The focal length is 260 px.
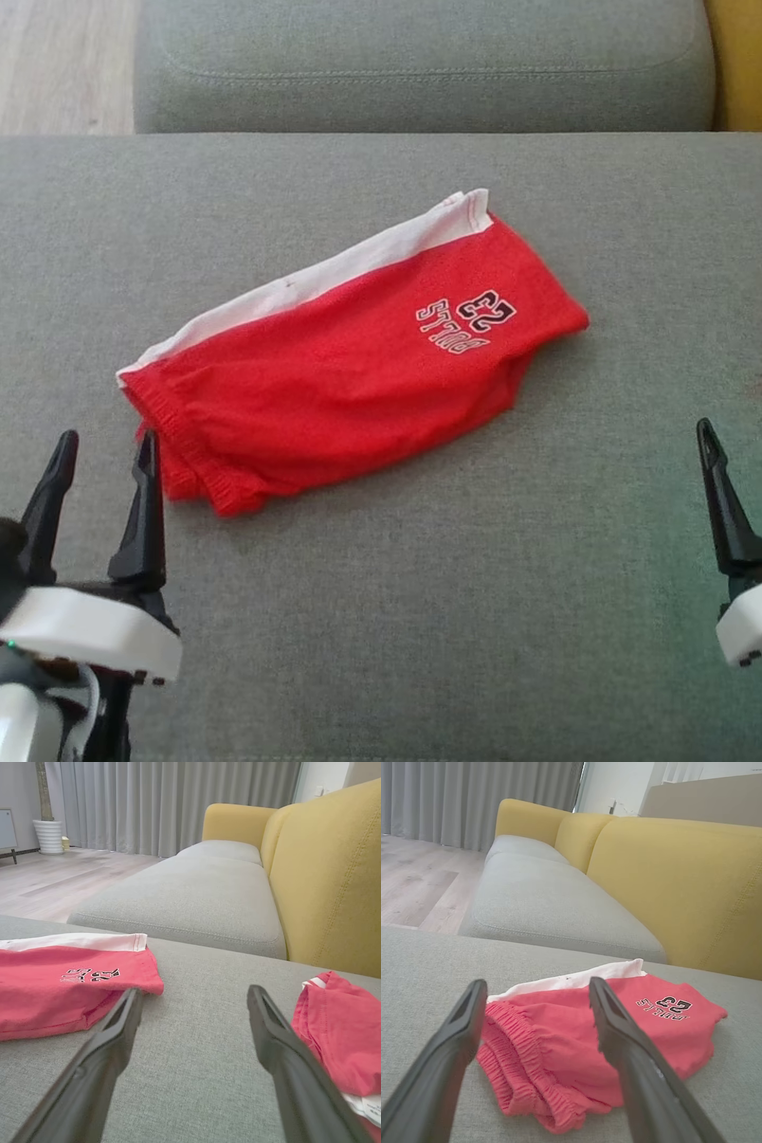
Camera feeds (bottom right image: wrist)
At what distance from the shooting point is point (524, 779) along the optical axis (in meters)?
3.246

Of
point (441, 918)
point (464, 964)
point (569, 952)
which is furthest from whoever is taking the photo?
point (441, 918)

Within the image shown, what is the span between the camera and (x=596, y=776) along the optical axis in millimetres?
2792

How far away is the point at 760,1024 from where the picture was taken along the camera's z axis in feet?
1.329

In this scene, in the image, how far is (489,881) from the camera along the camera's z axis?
87.0cm

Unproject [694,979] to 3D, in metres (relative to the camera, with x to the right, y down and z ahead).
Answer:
(0.225, 0.050, 0.509)

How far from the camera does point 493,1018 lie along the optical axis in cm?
19.6

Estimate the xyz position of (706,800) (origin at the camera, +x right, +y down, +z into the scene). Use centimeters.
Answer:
(61.0, -69.1, 126.4)

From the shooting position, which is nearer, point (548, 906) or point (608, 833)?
point (548, 906)

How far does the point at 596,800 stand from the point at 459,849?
179.1 cm

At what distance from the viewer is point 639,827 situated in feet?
3.871

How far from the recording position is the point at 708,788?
1.264 meters

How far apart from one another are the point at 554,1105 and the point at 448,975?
0.218 metres

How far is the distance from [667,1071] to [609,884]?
1.306m

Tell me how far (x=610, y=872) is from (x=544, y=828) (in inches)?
65.82

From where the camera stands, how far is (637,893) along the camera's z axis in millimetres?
1049

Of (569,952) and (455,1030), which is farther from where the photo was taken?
(569,952)

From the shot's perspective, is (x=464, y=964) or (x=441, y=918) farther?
(x=441, y=918)

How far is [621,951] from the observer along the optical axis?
686mm

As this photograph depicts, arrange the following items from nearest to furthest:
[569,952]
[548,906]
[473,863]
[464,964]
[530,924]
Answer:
[464,964] → [569,952] → [530,924] → [548,906] → [473,863]

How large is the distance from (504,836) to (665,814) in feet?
4.676

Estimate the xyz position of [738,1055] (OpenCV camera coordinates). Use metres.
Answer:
(0.197, 0.122, 0.323)

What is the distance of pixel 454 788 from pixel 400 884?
216.6 centimetres
